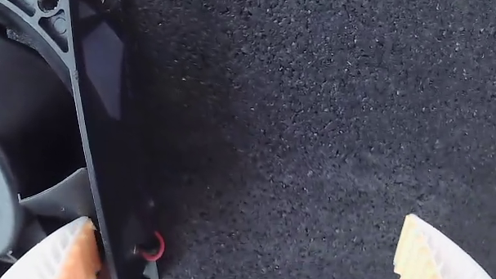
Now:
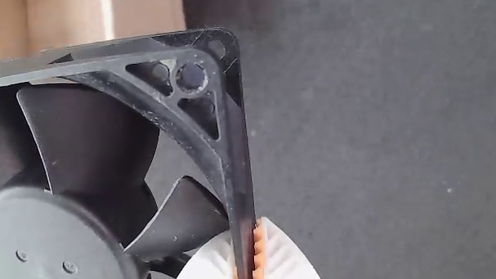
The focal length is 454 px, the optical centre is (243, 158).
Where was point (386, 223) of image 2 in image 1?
out of view
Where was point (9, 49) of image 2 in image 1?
out of view
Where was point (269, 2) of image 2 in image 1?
out of view
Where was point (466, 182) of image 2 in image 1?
out of view
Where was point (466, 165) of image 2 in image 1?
out of view
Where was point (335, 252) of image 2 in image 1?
out of view
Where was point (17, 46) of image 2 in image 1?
out of view
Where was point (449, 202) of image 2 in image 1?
out of view
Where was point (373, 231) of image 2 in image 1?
out of view
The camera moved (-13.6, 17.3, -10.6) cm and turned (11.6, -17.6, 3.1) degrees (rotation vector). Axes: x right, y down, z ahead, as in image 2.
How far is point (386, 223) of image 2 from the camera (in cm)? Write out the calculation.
In image 1: out of view, so can't triangulate
Depth: about 29.3 cm
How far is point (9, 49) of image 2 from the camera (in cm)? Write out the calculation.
In image 1: out of view, so can't triangulate
Depth: about 34.0 cm
